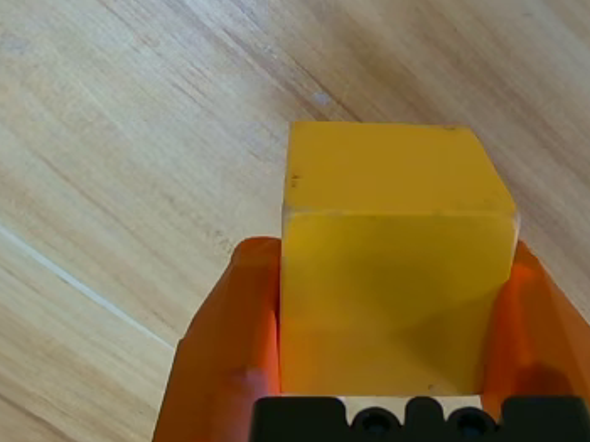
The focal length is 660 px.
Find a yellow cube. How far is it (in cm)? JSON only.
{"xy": [400, 220], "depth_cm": 11.3}
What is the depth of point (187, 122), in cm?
19.0
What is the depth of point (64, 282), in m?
0.215
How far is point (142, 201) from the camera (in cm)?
20.2
